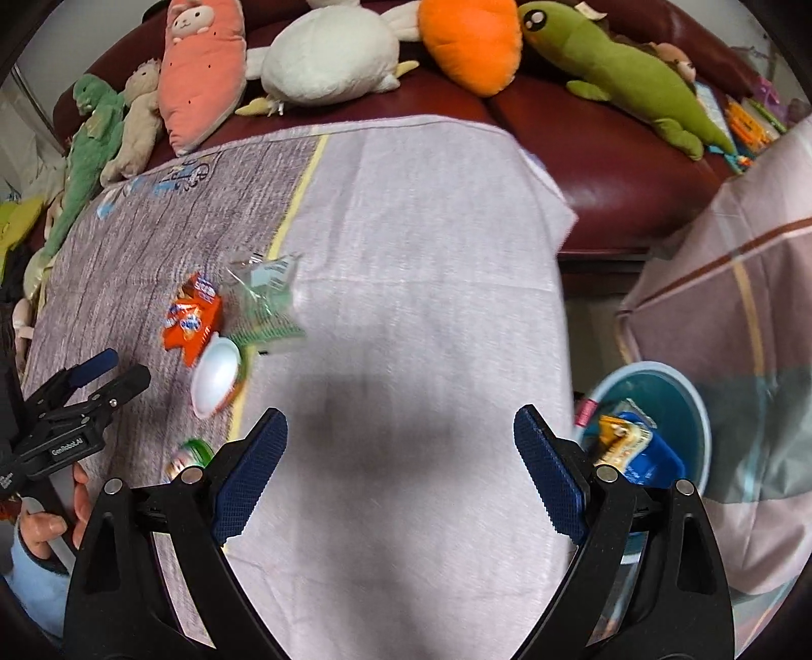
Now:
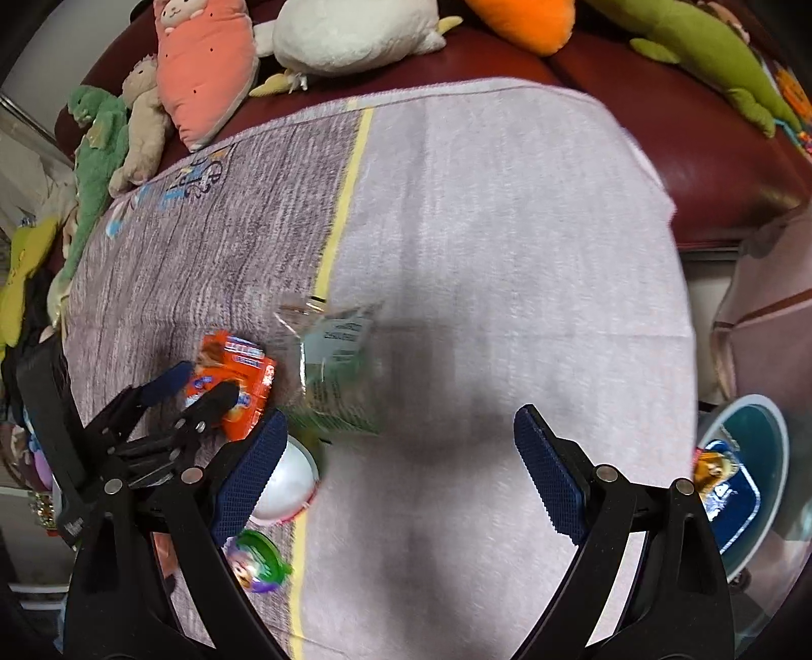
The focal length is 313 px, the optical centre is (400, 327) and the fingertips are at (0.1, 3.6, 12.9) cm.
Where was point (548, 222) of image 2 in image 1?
[436, 213]
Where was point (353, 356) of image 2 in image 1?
[282, 285]
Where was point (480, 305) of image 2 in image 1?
[379, 262]
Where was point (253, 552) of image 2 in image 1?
[193, 451]
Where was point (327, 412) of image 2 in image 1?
[263, 329]
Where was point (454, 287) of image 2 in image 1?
[362, 251]
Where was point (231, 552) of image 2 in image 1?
[175, 453]
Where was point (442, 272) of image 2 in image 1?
[356, 243]
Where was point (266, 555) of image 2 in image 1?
[202, 454]
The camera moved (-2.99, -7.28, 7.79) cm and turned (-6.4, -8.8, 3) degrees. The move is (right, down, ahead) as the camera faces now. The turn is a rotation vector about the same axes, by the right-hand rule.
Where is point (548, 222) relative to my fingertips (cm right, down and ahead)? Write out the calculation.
Match in image 1: (436, 213)
Lens distortion: too large to triangulate
Depth by eye: about 18.5 cm
Right of the camera: about 9.9 cm
Down from the camera: about -7.0 cm
From the fingertips = (right, down, depth) - fingertips = (9.9, -7.0, 18.5) - (0.1, 3.6, 12.9) = (9.8, -10.6, 5.6) cm
Would closing now pinch that exact spot? no
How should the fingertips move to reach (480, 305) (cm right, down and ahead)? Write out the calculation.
Match in image 1: (379, 262)
Lens distortion: small
Without the rotation = (379, 262) rotated by (6.4, 8.8, -3) degrees = (423, 224)
Disparity in y = 224 - 305 = -81 px
Pixels from centre = 224 - 327 = -103 px
Depth = (focal length * move down - pixels from centre * move ahead) / disparity = (313 * (-7.28) - (-103) * 7.79) / (-81) = (-2278.64 - (-802.37)) / (-81) = -1476.27 / (-81) = 18.2 cm
Right of the camera = (x - centre x) * depth / focal length = (480 - 400) * 18.2 / 313 = 4.7 cm
Down from the camera = (y - centre y) * depth / focal length = (305 - 327) * 18.2 / 313 = -1.3 cm
From the fingertips = (right, down, depth) - fingertips = (4.7, -1.3, 18.2) - (0.1, 3.6, 12.9) = (4.6, -4.9, 5.3) cm
Would closing now pinch that exact spot? no
